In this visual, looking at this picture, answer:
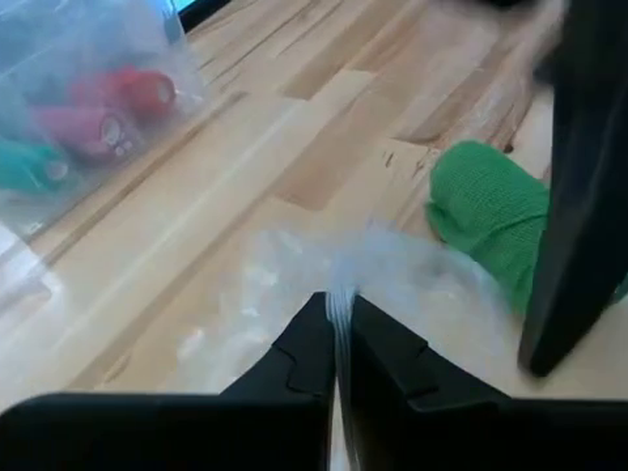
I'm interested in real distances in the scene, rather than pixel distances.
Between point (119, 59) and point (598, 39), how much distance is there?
0.35 meters

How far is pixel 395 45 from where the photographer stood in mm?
404

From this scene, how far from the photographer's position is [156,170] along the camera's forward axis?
1.168 feet

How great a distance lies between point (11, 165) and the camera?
306mm

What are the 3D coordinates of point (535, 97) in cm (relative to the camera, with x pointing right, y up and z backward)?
(15.5, 9.7, -30.7)

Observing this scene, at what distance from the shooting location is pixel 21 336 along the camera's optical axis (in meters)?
0.27

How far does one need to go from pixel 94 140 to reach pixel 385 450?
1.198 feet

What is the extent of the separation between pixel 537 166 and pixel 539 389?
137mm

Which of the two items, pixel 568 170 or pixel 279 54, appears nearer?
pixel 568 170

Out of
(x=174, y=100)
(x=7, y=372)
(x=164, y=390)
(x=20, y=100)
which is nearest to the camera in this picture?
(x=164, y=390)

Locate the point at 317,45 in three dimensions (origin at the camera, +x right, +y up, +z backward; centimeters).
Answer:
(0.3, 19.8, -44.1)

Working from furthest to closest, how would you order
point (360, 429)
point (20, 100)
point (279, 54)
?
point (279, 54), point (20, 100), point (360, 429)

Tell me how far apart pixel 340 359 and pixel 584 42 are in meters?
0.08

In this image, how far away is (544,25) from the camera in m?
0.37

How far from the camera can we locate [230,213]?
298 mm

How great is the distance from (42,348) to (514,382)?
26.8 cm

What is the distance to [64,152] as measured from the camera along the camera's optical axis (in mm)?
334

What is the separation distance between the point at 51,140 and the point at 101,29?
0.10m

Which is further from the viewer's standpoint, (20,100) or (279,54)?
(279,54)

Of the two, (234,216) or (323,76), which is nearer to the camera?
(234,216)

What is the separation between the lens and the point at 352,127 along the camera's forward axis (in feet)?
1.09

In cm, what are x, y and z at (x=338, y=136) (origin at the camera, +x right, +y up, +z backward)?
(1.8, 7.6, -32.9)

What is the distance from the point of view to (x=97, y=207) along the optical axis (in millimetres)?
342
